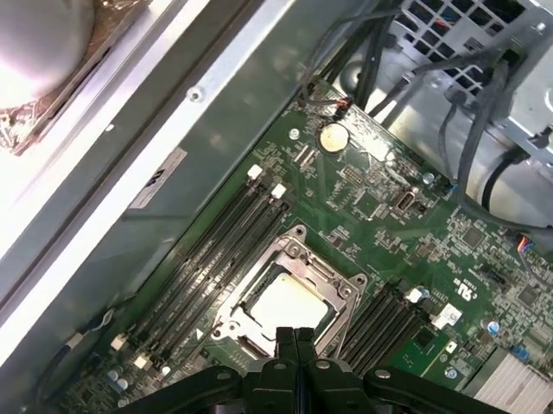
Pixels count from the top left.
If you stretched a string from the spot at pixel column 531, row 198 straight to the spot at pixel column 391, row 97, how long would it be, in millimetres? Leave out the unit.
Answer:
131
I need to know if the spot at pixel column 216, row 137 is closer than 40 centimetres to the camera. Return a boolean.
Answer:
true
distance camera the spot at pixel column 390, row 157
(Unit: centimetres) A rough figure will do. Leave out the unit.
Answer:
24
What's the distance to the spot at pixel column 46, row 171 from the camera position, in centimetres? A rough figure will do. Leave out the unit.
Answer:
27
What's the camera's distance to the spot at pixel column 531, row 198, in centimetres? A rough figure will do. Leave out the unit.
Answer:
26
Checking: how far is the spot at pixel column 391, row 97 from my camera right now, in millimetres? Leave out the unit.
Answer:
258
